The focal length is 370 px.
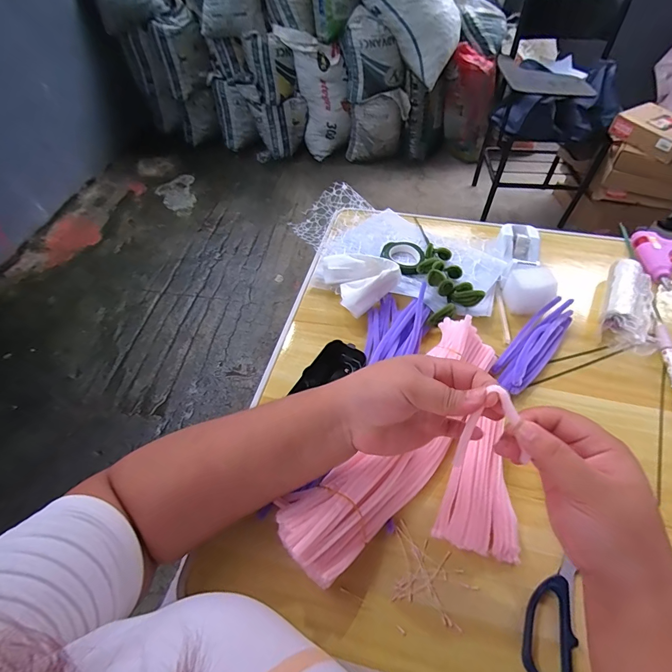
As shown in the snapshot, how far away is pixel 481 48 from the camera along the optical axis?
5.921 feet

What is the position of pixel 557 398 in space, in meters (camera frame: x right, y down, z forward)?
(0.246, 0.069, 0.408)

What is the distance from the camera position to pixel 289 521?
0.29 meters

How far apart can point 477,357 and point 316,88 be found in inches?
80.52

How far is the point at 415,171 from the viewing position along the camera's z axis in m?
2.13

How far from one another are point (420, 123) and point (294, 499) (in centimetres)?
219.2

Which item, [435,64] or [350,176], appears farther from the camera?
[350,176]

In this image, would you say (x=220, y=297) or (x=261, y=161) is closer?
(x=220, y=297)

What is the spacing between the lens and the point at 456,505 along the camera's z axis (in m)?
0.33

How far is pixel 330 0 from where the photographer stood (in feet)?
5.52

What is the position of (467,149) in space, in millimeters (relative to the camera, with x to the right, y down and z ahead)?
(738, -1044, 2057)

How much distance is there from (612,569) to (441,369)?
0.16m

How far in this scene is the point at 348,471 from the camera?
1.047 feet

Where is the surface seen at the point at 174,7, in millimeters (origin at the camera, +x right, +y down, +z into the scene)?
(-775, -1580, 1766)

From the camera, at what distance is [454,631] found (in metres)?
0.28

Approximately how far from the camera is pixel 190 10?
1.79 meters

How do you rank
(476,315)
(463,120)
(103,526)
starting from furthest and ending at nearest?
(463,120) > (476,315) > (103,526)

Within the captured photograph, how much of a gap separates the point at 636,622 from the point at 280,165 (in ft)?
7.51

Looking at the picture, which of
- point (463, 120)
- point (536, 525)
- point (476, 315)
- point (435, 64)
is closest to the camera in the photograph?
point (536, 525)

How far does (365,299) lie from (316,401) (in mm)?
218

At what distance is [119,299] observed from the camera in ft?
5.05

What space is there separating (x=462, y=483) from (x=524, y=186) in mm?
2007

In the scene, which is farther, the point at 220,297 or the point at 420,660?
the point at 220,297
